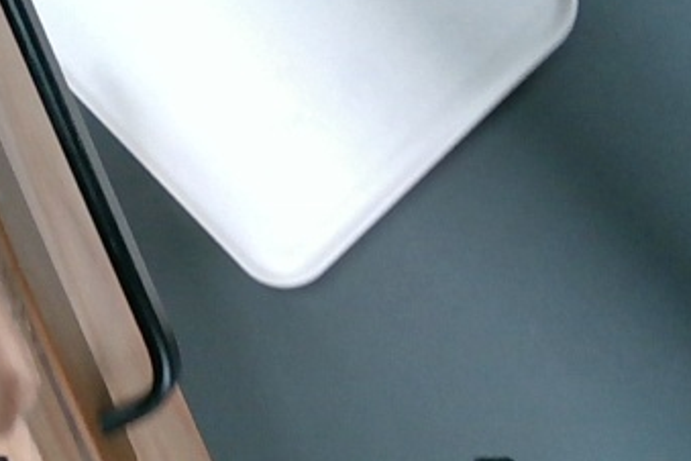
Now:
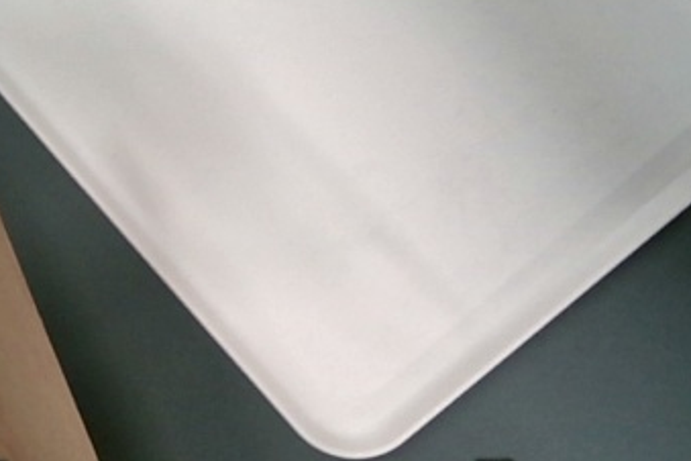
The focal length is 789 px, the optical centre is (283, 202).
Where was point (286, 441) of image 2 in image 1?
[236, 280]
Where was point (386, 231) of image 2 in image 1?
[303, 117]
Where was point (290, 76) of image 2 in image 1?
[229, 6]
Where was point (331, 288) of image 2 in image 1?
[265, 162]
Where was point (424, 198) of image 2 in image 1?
[330, 92]
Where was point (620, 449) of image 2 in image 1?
[478, 268]
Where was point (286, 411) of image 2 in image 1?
[235, 255]
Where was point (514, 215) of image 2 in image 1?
[395, 100]
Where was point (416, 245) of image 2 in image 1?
[326, 126]
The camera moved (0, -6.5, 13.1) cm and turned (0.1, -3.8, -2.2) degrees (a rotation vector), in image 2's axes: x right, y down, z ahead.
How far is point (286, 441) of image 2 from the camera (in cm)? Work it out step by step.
Same point in image 1: (236, 280)
Lens distortion: small
Corrected for the turn = (236, 280) rotated by (-0.1, 3.8, 2.2) degrees = (285, 280)
Disparity in y = 280 - 441 = -161 px
Pixels from centre = 280 - 202 = 78 px
Depth = (focal length * move down - pixels from centre * move ahead) / disparity = (789 * (-6.5) - 78 * 13.1) / (-161) = (-5128.5 - 1021.8) / (-161) = -6150.3 / (-161) = 38.2 cm
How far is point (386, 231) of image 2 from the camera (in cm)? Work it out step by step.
Same point in image 1: (303, 117)
Lens distortion: small
Corrected for the turn = (303, 117) rotated by (-0.1, 3.8, 2.2) degrees = (359, 120)
Disparity in y = 120 - 231 = -111 px
Pixels from centre = 120 - 202 = -82 px
Depth = (focal length * move down - pixels from centre * move ahead) / disparity = (789 * (-6.5) - (-82) * 13.1) / (-111) = (-5128.5 - (-1074.2)) / (-111) = -4054.3 / (-111) = 36.5 cm
